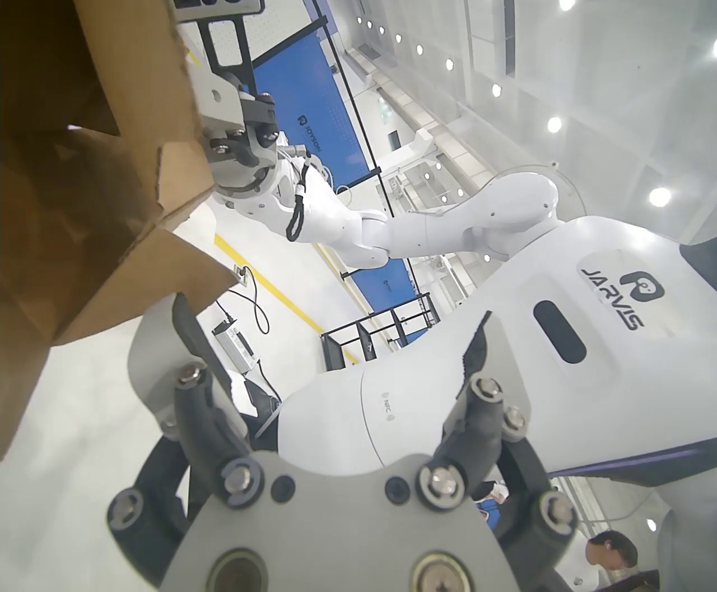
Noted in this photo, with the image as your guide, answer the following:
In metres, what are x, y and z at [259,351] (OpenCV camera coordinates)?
(-0.497, 0.301, 1.604)

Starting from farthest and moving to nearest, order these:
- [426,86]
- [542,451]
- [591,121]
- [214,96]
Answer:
[426,86] > [591,121] > [542,451] > [214,96]

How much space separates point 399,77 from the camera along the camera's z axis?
546.1 cm

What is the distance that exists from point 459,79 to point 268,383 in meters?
5.917

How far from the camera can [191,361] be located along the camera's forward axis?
8.3 centimetres

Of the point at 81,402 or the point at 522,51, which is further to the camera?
the point at 522,51

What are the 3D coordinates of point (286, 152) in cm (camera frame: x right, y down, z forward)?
(-5.3, -14.0, 24.8)

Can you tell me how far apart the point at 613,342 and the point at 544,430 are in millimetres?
108

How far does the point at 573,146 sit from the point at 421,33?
346.0 cm

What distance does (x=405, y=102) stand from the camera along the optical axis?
531.7 centimetres

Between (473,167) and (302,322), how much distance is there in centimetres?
470.3

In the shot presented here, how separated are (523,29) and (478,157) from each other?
6.489 ft

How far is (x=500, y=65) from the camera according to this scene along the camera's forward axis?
3752mm

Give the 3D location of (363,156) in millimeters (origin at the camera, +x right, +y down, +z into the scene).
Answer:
(232, -1615, 2957)

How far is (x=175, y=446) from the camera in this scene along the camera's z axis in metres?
0.076

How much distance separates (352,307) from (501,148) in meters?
3.754

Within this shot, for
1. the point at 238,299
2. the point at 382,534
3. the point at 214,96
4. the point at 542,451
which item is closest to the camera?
the point at 382,534

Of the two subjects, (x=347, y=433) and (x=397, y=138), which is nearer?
(x=347, y=433)

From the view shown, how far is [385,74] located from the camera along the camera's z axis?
533.1cm

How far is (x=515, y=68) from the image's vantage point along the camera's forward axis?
11.627 feet

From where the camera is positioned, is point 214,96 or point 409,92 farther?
point 409,92

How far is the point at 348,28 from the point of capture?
5.007 metres

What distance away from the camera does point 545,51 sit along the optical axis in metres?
3.041
